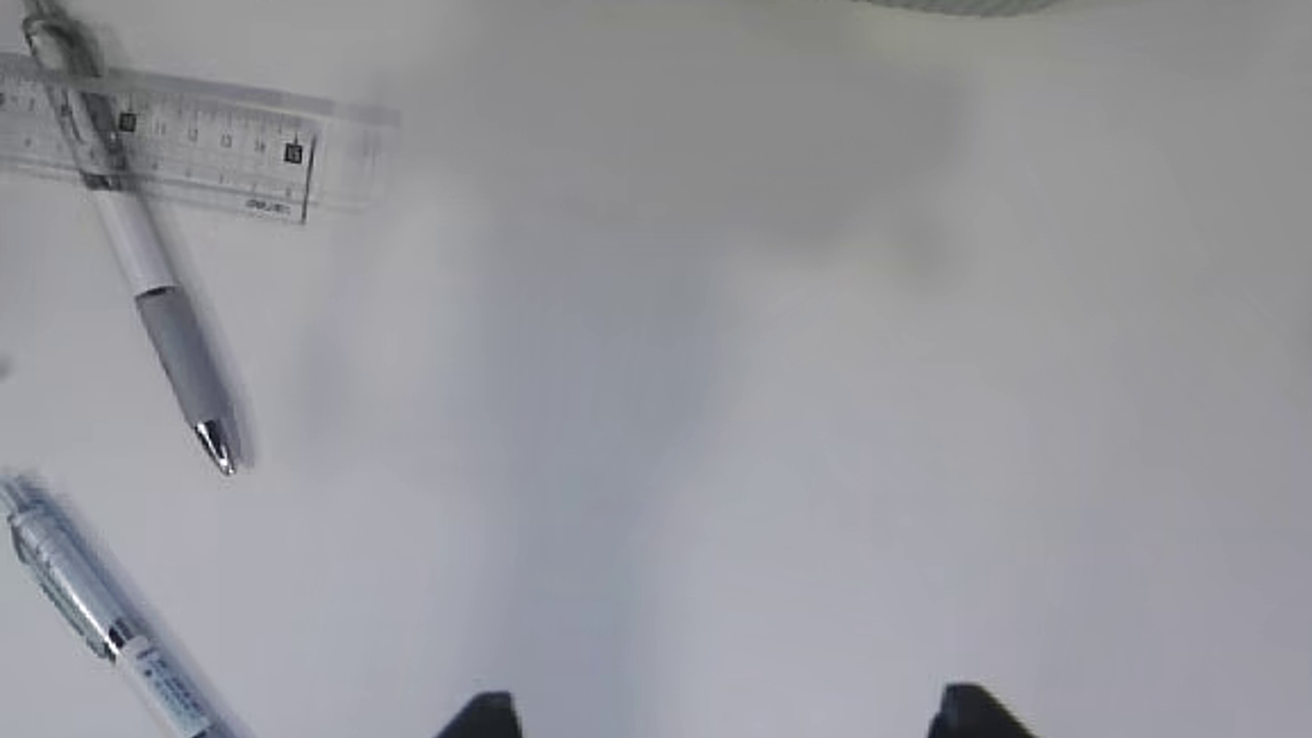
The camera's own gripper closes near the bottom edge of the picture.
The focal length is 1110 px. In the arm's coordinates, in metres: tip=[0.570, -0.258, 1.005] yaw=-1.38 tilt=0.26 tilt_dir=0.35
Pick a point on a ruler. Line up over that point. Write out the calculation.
Ruler: pixel (214, 144)
Where the gripper would land: (736, 452)
Error right in the picture ≈ -0.144 m
Error up in the picture ≈ 0.087 m
Picture right, in the arm's axes = (cos(yaw), sin(yaw)) = (cos(-1.38), sin(-1.38)) = (0.190, -0.982)
Picture up, in the arm's axes = (-sin(yaw), cos(yaw)) = (0.982, 0.190)
Move = error right × picture right + error up × picture up = -0.144 × (0.190, -0.982) + 0.087 × (0.982, 0.190) = (0.058, 0.158) m
New position = tip + move = (0.570, -0.258) + (0.058, 0.158) = (0.628, -0.100) m
Distance to move = √(0.058² + 0.158²) = 0.168 m
Already lined up (within 0.02 m)? 0.168 ≥ 0.02, so no
